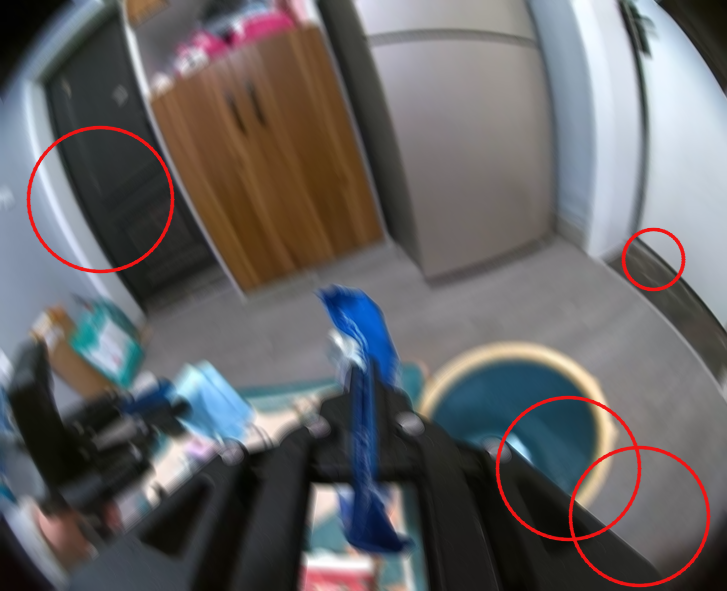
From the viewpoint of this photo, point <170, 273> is 139.3 centimetres away.
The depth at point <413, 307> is 85.4 centimetres.
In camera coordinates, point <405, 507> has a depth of 25.5 centimetres.
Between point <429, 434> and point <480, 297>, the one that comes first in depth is point <429, 434>.
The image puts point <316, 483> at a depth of 6.6 centimetres.
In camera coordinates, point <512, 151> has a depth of 66.4 centimetres.
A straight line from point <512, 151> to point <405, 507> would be 88.9 centimetres long.
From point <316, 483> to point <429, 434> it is 3.6 centimetres.
